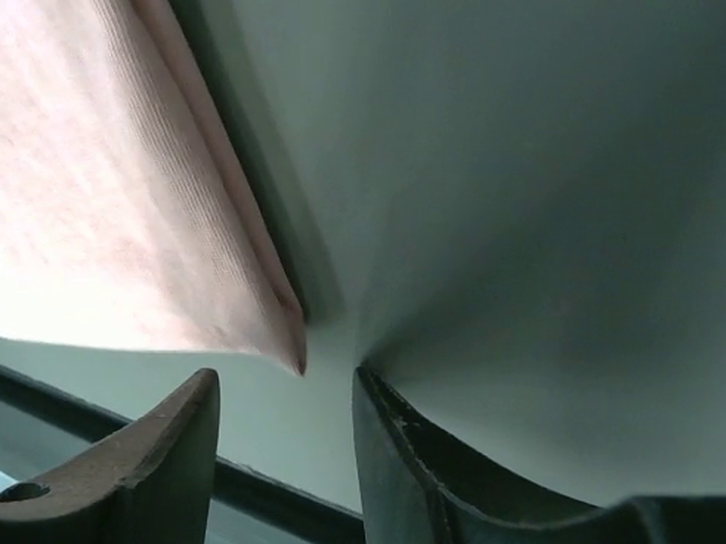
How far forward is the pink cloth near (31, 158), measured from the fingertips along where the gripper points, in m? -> 0.028
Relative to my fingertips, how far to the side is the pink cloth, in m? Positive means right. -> -0.057
